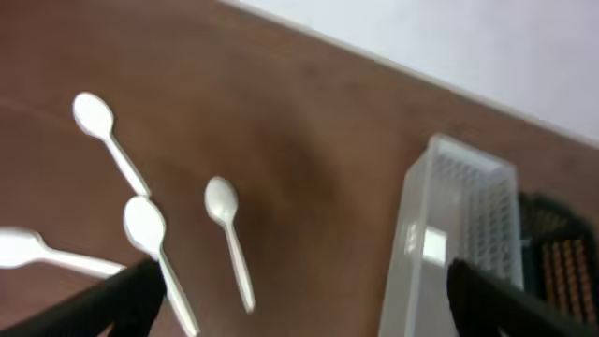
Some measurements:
Prompt: What's the z-distance of the white perforated container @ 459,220 from the camera (inches)? Use a full sentence.
Response: In camera coordinates, the white perforated container has a depth of 18.2 inches.

Prompt: Are my finger tips less than 25 inches off from the white spoon @ 23,248? Answer yes or no.
Response: yes

Prompt: how much left or right till im lined up with the white perforated container
Answer in inches. Use a full sentence.
Response: The side-to-side move that centers the gripper on the white perforated container is 9.5 inches right.

